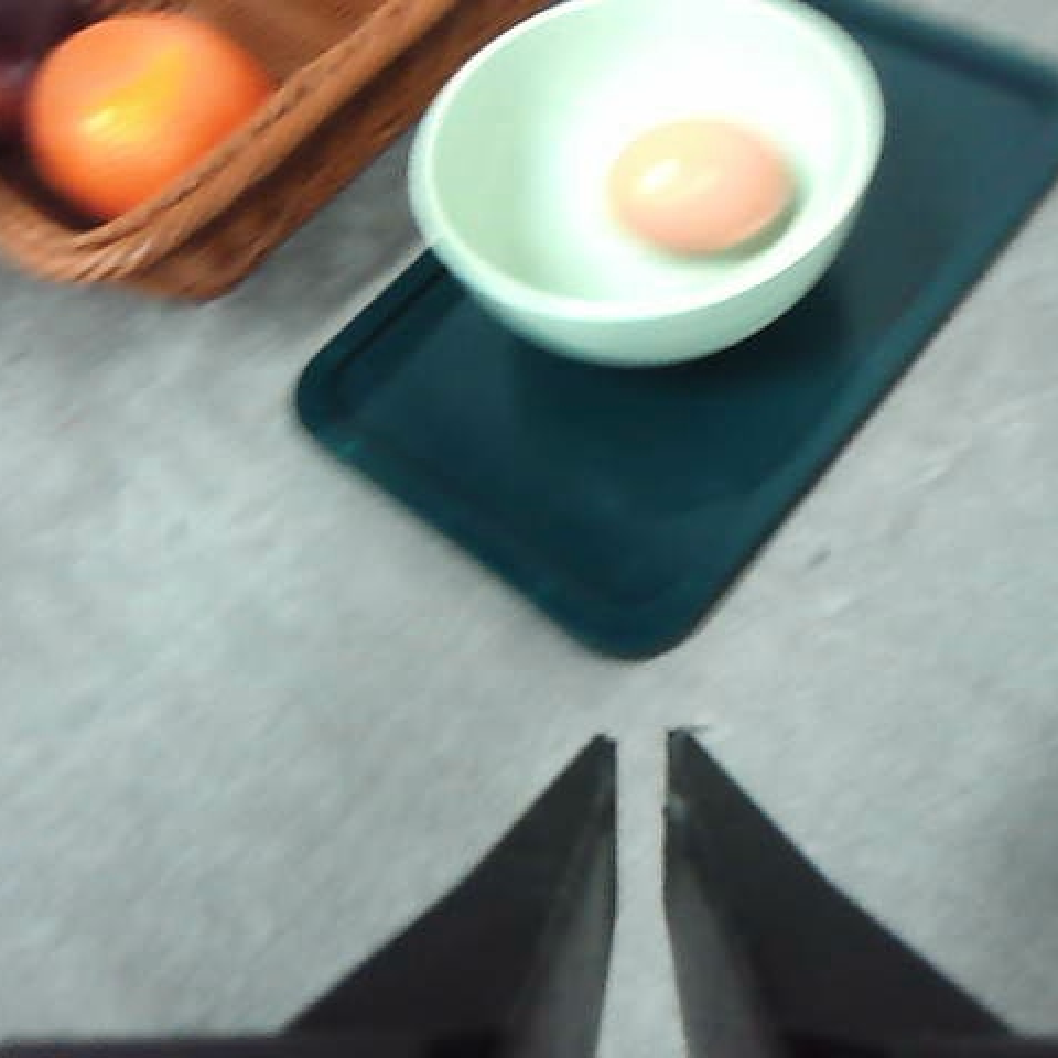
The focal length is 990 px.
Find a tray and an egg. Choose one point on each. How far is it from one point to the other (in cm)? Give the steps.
Tray: pixel (616, 494), depth ≈ 30.7 cm
Egg: pixel (699, 186), depth ≈ 30.9 cm
Offset in the image plane ≈ 9.9 cm
Depth offset = 30.9 − 30.7 = 0.2 cm
Total distance = √(offset in the image plane² + depth offset²) = √(9.9² + 0.2²) = 9.9 cm
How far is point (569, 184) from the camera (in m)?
0.342
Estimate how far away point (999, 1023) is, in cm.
6.8
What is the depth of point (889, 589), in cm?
28.6
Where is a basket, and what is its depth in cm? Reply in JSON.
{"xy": [358, 65], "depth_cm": 32.6}
